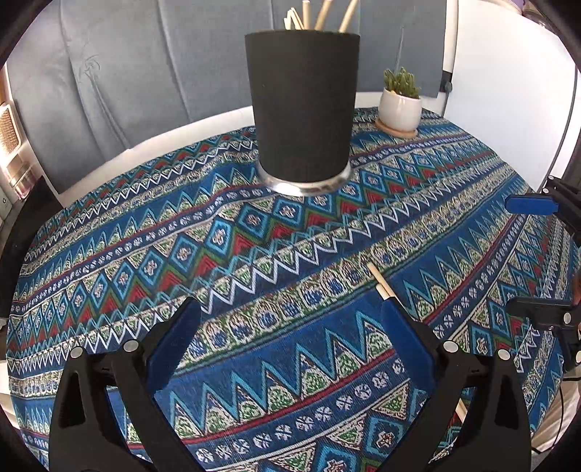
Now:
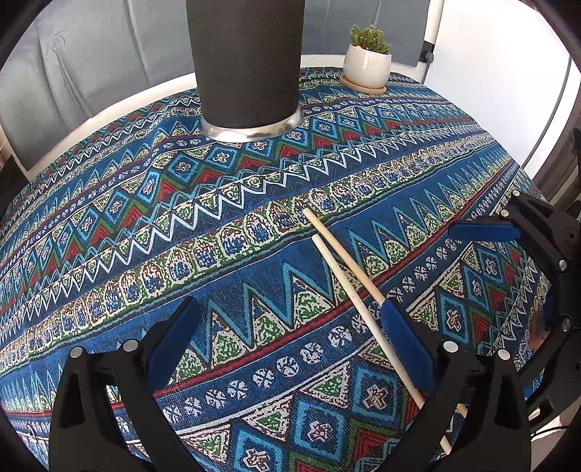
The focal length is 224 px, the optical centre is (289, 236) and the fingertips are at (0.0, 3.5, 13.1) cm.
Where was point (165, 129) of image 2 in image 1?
[223, 176]
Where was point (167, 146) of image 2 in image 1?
[230, 196]
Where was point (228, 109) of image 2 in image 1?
[291, 164]
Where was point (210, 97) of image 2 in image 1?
[272, 151]
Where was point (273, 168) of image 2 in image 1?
[338, 224]
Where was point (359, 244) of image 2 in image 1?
[411, 292]
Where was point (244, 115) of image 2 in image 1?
[305, 171]
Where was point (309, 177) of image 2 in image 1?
[371, 234]
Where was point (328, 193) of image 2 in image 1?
[385, 248]
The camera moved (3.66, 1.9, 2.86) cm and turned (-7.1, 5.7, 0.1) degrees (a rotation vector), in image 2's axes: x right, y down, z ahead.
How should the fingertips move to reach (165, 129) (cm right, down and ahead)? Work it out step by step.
Same point in image 1: (223, 176)
Lens distortion: too large to triangulate
Estimated depth: about 19.8 cm
Right of the camera: about -13.7 cm
Down from the camera: about -11.8 cm
Offset = (right, down, depth) - fingertips = (-13.7, -11.8, 19.8) - (0.0, 3.5, 13.1) = (-13.7, -15.3, 6.7) cm
If I closed now, would that point be between the fingertips? no
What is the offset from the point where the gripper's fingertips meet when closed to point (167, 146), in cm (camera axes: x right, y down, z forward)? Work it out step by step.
Same point in image 1: (230, 196)
Lens distortion: too large to triangulate
Estimated depth: about 18.1 cm
Right of the camera: about -11.9 cm
Down from the camera: about -8.8 cm
Offset = (right, down, depth) - fingertips = (-11.9, -8.8, 18.1) - (0.0, 3.5, 13.1) = (-11.9, -12.3, 5.0) cm
If I closed now, would that point be between the fingertips? no
